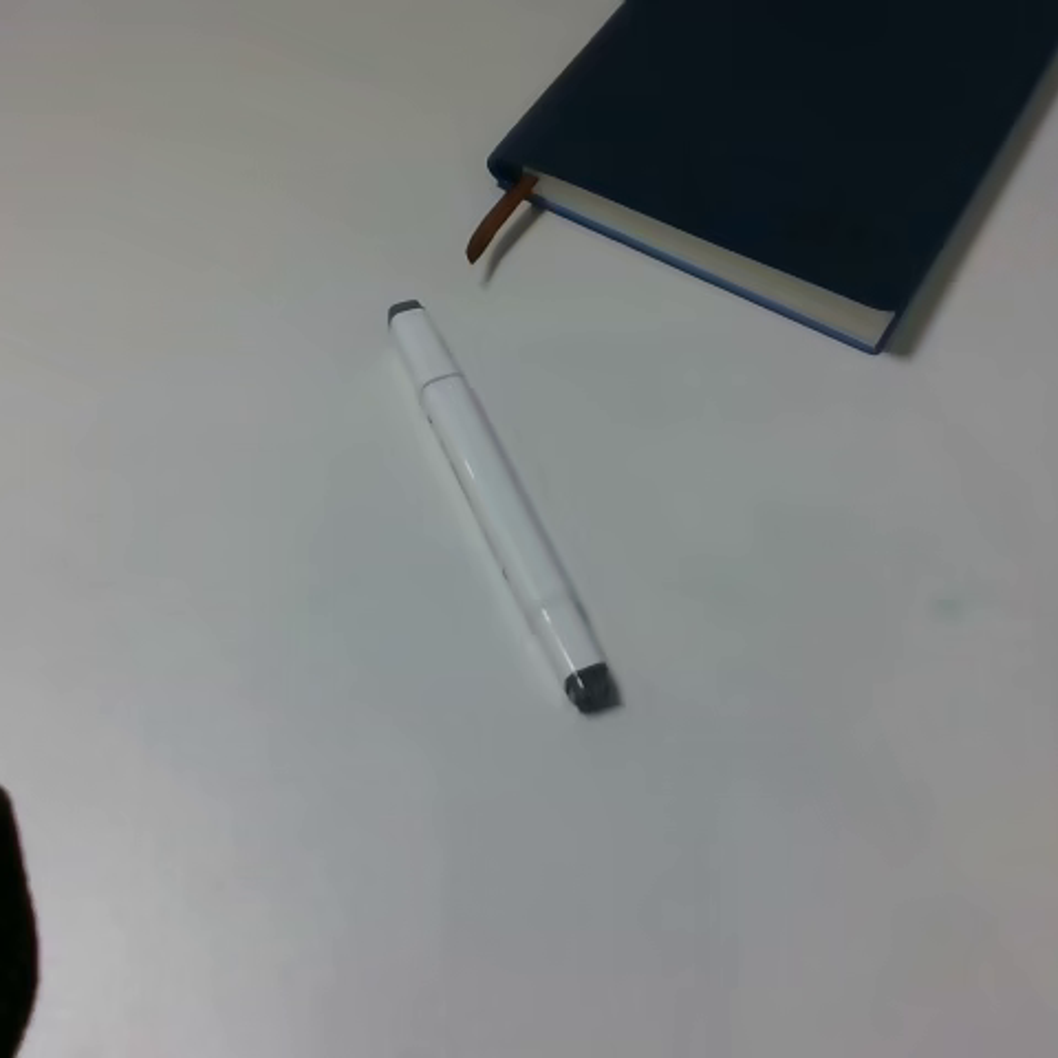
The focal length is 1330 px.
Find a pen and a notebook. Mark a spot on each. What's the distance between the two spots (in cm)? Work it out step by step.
Pen: pixel (494, 503), depth ≈ 41.5 cm
Notebook: pixel (796, 133), depth ≈ 48.4 cm
Difference in the image plane ≈ 17.2 cm
Depth difference = 48.4 - 41.5 = 6.9 cm
Straight-line distance = √(difference in the image plane² + depth difference²) = √(17.2² + 6.9²) = 18.5 cm
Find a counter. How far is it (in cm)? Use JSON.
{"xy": [148, 554], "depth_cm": 40.7}
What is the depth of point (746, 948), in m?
0.344
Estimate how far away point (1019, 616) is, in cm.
40.0
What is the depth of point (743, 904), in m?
0.350
